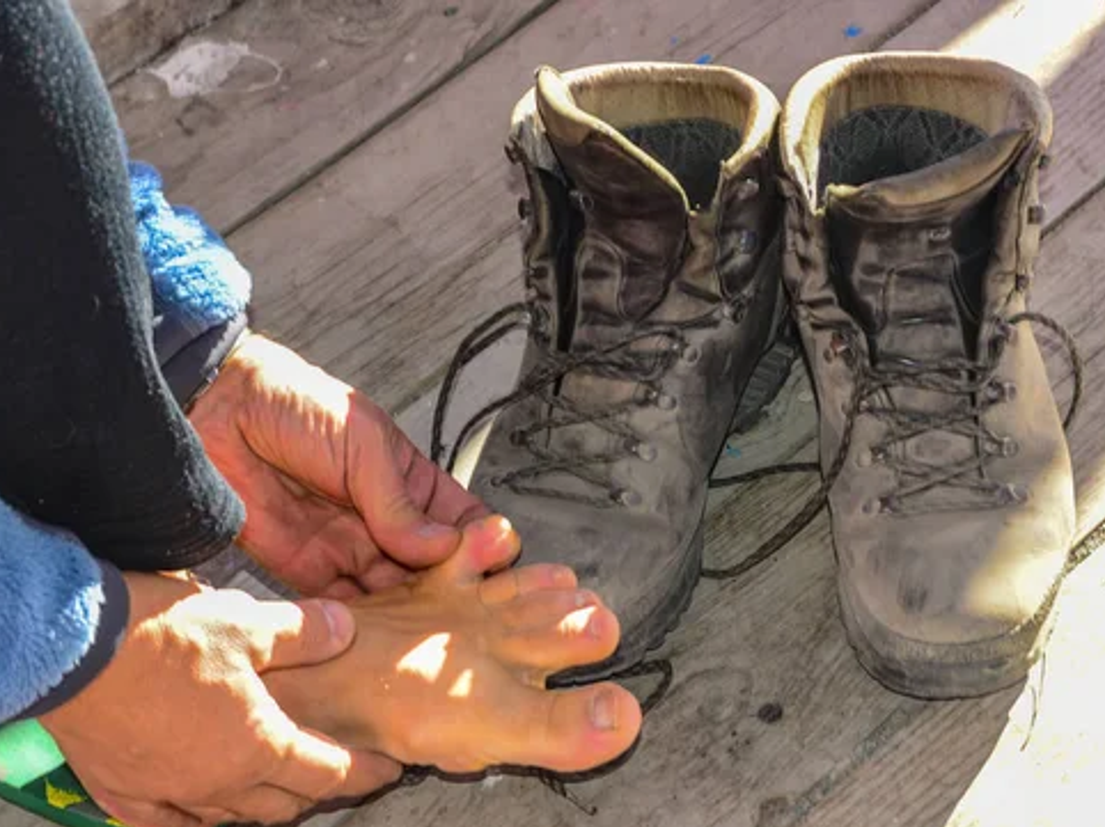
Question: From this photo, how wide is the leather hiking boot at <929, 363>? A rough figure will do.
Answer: 11 cm

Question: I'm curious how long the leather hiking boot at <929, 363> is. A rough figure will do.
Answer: 29 cm

